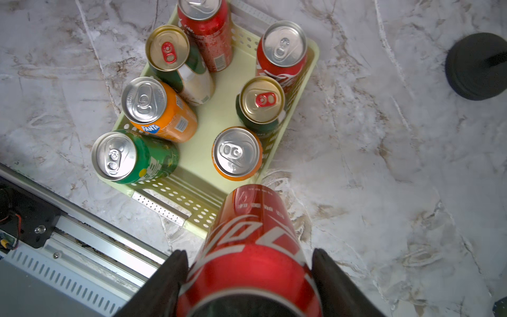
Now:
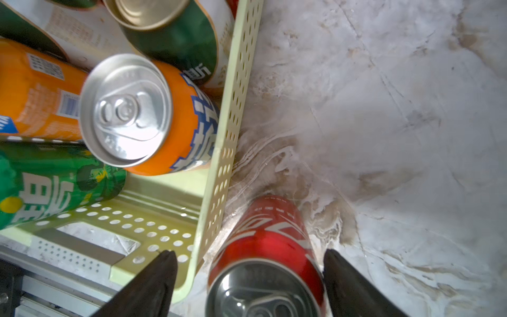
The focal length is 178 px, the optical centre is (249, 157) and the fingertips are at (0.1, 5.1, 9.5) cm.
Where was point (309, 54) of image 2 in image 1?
[309, 130]
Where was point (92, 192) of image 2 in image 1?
[163, 172]
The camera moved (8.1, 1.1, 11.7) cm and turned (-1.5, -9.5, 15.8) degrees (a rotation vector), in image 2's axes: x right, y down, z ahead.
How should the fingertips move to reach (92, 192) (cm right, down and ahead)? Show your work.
In image 1: (163, 172)
Lens distortion: small
Without the rotation = (163, 172) rotated by (1.5, 9.5, -15.8) degrees = (203, 184)
Shift in x = 203 − 92 = 111 px
Pixels from centre = 203 − 249 = -46 px
Depth = (focal length × move right − pixels from centre × move ahead) / shift = (178 × 8.1 − (-46) × 11.7) / 111 = (1441.8 − (-538.2)) / 111 = 1980 / 111 = 17.8 cm
Right of the camera ≈ -15.8 cm
Down from the camera ≈ 3.2 cm
Offset = (right, down, depth) − fingertips = (-15.8, 3.2, 17.8) − (0.1, 5.1, 9.5) = (-15.9, -1.9, 8.3) cm
Would closing now pinch that exact spot? no
